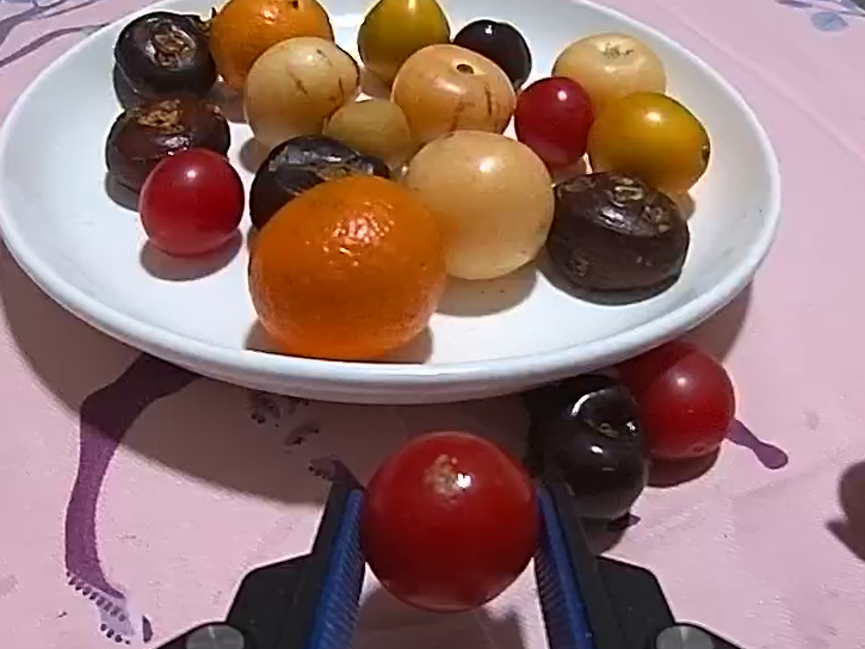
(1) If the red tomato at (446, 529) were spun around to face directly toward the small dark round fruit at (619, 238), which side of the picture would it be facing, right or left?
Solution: right
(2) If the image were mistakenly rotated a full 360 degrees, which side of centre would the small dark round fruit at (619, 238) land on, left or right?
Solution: right
